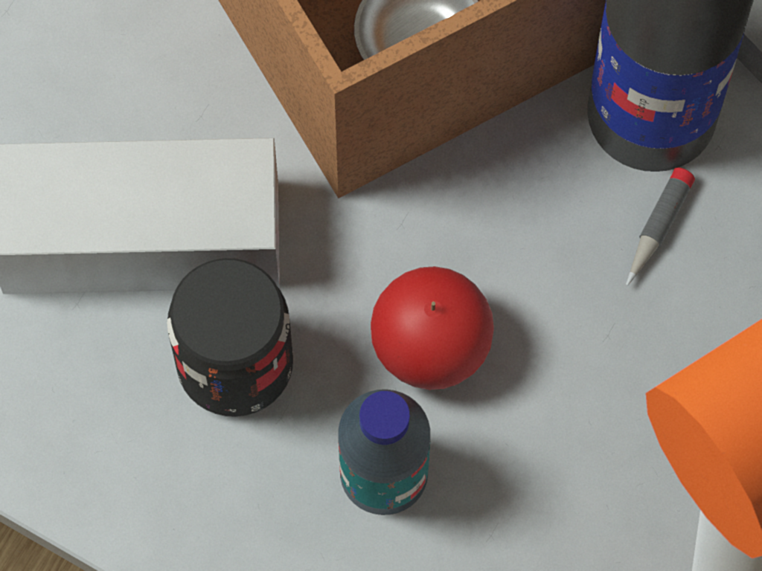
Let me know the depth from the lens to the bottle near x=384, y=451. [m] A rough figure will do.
About 1.6 m from the camera.
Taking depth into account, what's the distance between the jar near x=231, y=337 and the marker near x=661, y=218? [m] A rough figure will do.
It's about 0.3 m.
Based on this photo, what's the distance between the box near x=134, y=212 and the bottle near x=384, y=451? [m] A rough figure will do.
It's about 0.2 m.
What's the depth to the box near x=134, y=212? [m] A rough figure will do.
Approximately 1.7 m.
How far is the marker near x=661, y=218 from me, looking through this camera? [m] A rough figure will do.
Its depth is about 1.8 m.
